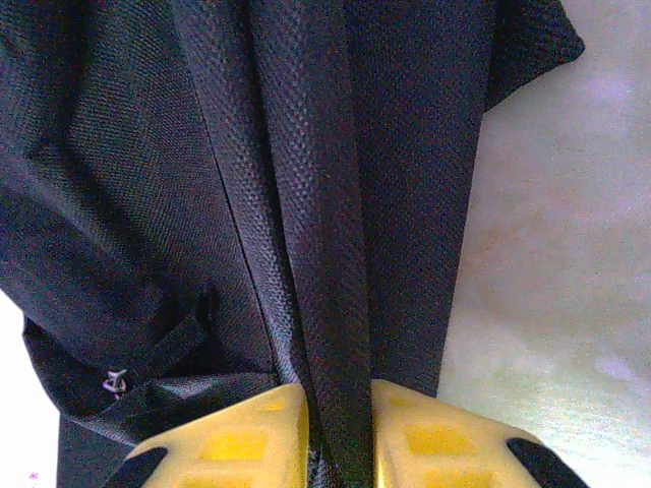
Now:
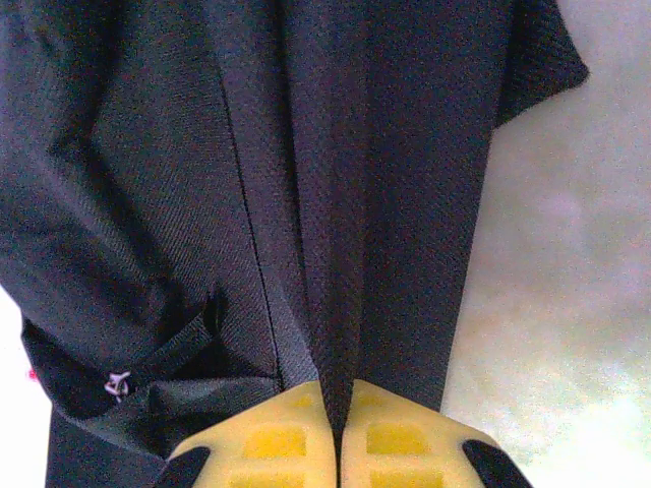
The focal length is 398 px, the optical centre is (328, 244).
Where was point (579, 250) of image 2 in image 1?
[617, 139]
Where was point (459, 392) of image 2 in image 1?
[461, 312]
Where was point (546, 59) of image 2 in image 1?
moved
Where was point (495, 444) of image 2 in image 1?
on the gripper
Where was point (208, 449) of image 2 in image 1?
on the gripper
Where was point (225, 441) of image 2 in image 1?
on the gripper
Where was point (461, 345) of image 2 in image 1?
[467, 259]
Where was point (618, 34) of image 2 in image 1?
out of view
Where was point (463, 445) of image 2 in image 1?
on the gripper
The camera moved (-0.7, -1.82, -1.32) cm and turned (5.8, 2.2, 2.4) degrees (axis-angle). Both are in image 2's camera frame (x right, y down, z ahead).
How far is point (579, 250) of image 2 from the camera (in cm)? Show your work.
In image 1: (617, 139)
Lens distortion: small
With the camera's turn undone = (617, 139) rotated by (-5.8, -2.2, -2.4) degrees = (585, 172)
Parallax in y = 172 - 250 = -78 px
Pixels from centre = 172 - 244 = -72 px
Depth = (focal length * move down - pixels from centre * move ahead) / parallax = (398 * (-1.82) - (-72) * (-1.32)) / (-78) = (-724.36 - 95.04) / (-78) = -819.4 / (-78) = 10.5 cm
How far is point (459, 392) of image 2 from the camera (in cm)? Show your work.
In image 1: (461, 312)
Lens distortion: small
With the camera's turn undone = (461, 312) rotated by (-5.8, -2.2, -2.4) degrees = (451, 348)
Parallax in y = 348 - 392 = -44 px
Pixels from centre = 348 - 244 = 104 px
Depth = (focal length * move down - pixels from centre * move ahead) / parallax = (398 * (-1.82) - 104 * (-1.32)) / (-44) = (-724.36 - (-137.28)) / (-44) = -587.08 / (-44) = 13.3 cm
